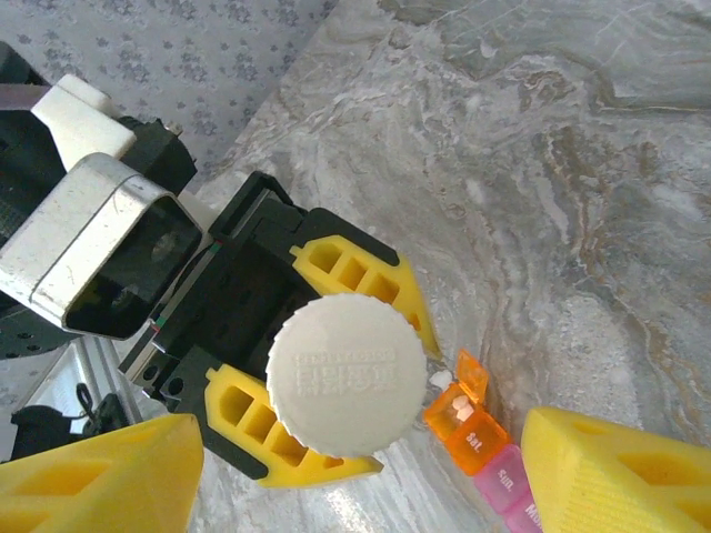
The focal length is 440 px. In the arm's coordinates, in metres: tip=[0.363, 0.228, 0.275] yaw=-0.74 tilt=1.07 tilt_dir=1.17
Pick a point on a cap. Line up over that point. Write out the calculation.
Cap: pixel (347, 366)
Spot straight below the gripper: (390, 439)
Error right in the image ≈ -0.006 m
Error up in the image ≈ 0.017 m
Image right, in the arm's axes = (cos(yaw), sin(yaw)) = (cos(-0.74), sin(-0.74)) = (0.738, -0.674)
Image up, in the arm's axes = (-sin(yaw), cos(yaw)) = (0.674, 0.738)
Move = error right × image right + error up × image up = -0.006 × (0.738, -0.674) + 0.017 × (0.674, 0.738) = (0.007, 0.017) m
Target = tip + move = (0.363, 0.228) + (0.007, 0.017) = (0.370, 0.245) m
Distance to move = √(0.007² + 0.017²) = 0.018 m
Lined up before moving (within 0.02 m)? 0.018 < 0.02, so yes
